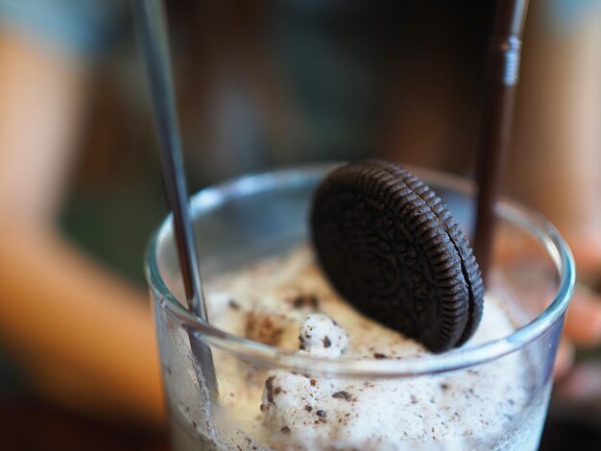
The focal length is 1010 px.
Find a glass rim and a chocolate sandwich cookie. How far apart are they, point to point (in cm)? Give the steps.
Glass rim: at (364, 365), depth ≈ 18.0 cm
Chocolate sandwich cookie: at (397, 252), depth ≈ 21.1 cm
Gap in the image plane ≈ 2.1 cm
Depth gap = 21.1 − 18.0 = 3.1 cm
Distance = √(gap in the image plane² + depth gap²) = √(2.1² + 3.1²) = 3.7 cm
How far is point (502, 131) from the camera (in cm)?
22.4
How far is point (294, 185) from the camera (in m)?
0.262
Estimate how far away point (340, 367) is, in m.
0.180
